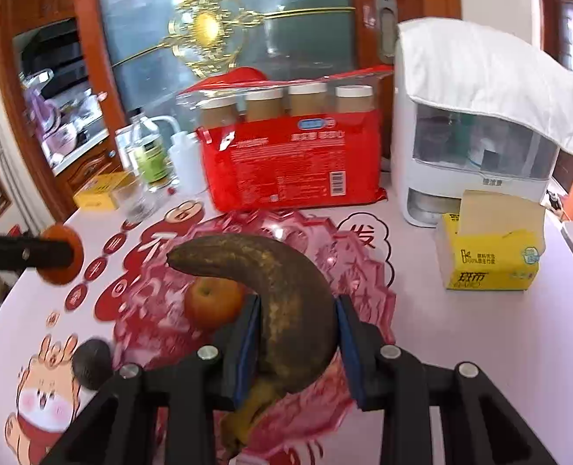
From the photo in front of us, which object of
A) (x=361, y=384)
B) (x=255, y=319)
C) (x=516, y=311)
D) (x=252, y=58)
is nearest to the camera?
(x=361, y=384)

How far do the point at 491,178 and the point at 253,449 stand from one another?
1.244ft

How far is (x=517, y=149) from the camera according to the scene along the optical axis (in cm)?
24.3

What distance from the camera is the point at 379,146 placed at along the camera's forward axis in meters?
0.38

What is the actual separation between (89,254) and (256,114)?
16.50 inches

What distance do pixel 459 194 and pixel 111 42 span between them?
0.83 metres

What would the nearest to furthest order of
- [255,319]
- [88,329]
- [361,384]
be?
[361,384] → [255,319] → [88,329]

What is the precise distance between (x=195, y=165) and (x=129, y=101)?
12.81 inches

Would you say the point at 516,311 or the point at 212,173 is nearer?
the point at 516,311

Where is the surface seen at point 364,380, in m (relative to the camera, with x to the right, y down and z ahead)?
(0.023, 0.044, 0.068)

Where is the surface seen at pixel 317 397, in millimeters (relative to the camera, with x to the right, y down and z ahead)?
(23, 133, 184)

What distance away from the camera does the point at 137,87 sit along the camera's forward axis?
0.53 m

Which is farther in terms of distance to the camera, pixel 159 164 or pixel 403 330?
pixel 159 164

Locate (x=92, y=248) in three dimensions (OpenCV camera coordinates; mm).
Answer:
(-400, 33, 443)

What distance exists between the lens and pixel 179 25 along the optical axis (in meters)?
0.41

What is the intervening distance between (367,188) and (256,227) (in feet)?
0.63

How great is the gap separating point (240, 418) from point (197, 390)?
0.093 feet

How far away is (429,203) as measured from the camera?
1.109ft

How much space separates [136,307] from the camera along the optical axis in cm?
25.1

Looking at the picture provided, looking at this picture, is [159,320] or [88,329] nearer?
[159,320]

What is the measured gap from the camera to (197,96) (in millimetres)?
351

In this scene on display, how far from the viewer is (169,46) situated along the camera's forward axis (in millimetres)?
446

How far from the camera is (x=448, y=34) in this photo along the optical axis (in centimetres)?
19.5
